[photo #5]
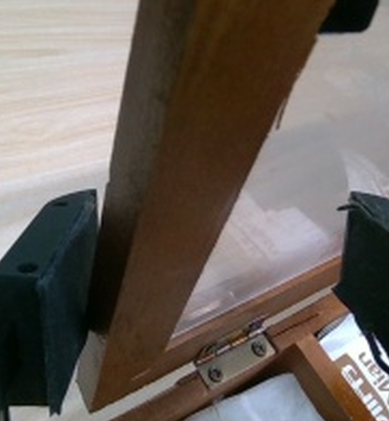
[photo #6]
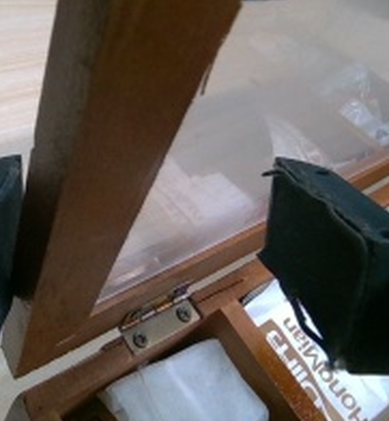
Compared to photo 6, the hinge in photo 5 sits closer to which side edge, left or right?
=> right
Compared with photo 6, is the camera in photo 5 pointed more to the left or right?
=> left
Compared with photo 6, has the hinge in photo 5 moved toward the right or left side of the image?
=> right
